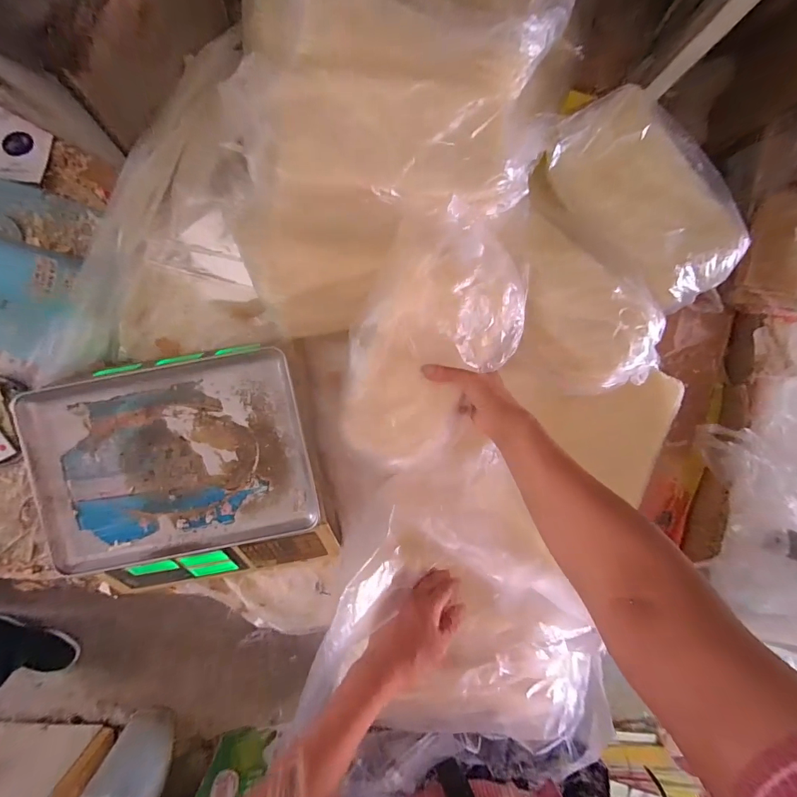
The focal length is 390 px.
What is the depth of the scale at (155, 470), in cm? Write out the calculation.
Edges: (32, 494), (312, 443)
Physical size ≈ 38.5 cm
Size in pixels = √((312 − 32)² + (494 − 443)²) = 285 px
Distance from the camera = focal length × physical size ÷ size in pixels = 390 × 38.5 ÷ 285 = 52.7 cm
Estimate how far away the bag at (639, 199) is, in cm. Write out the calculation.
Edges: (562, 119), (723, 282)
Physical size ≈ 29.3 cm
Size in pixels = √((723 − 562)² + (282 − 119)²) = 229 px
Distance from the camera = focal length × physical size ÷ size in pixels = 390 × 29.3 ÷ 229 = 49.9 cm
